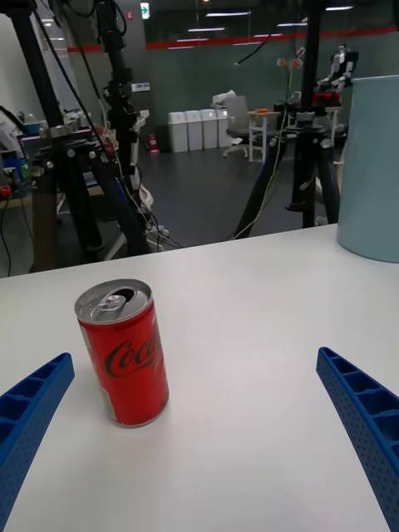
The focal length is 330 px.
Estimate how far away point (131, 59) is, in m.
5.633
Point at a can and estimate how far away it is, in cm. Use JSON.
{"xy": [123, 352], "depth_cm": 21.0}
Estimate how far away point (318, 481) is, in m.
0.197
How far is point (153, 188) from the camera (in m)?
4.256
